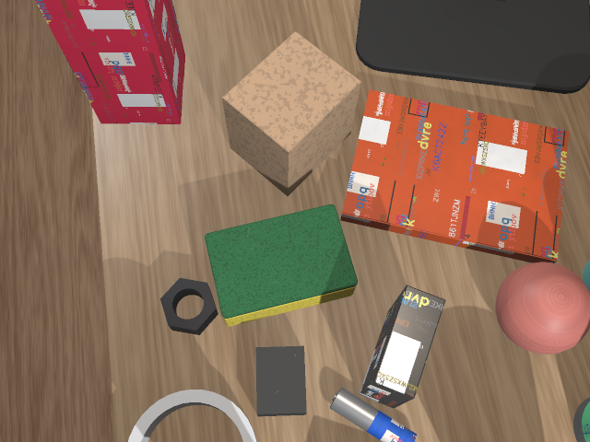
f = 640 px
1. What distance is the ball near (543, 308) from the camera at in mm? A rough figure will do.
458 mm.
2. Determine whether the box near (403, 348) is positioned at a distance of less than 170 mm from the camera. Answer yes or no.
No.
3. Estimate the camera's range to the book near (458, 178). I need it in mm. A rough figure will do.
547 mm.
4. Estimate how far from the lens the block near (280, 381) is. I need it in mm. A rough figure will do.
478 mm.
5. Let me know the depth of the surface at (405, 56). I need it in mm. A rough figure will do.
597 mm.
6. From where this photo was taken, how far away is the surface at (371, 135) in mm? A rough figure will do.
560 mm.
7. Based on this photo, what's the distance between the book near (458, 178) and the block near (280, 381) in mm? A rough figure will do.
227 mm.
